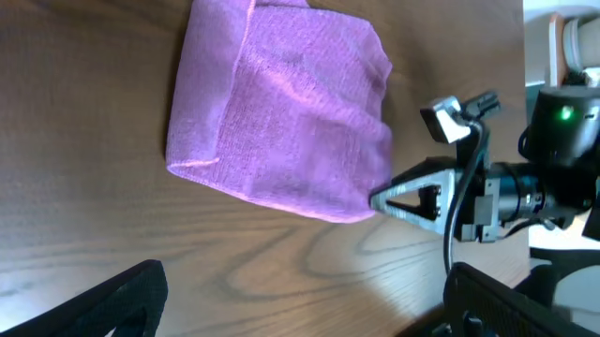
Of the two, the spot at (262, 219) and the spot at (112, 274), which is closest to the camera? the spot at (112, 274)
Report the depth value at the spot at (172, 28). I need it in centimeters. 26.1 cm
From this vantage point, how far off is the spot at (85, 65), in centimeters? 22.2 cm
What's the distance to the spot at (343, 51) from the camera position, in centimeters? 37.8 cm
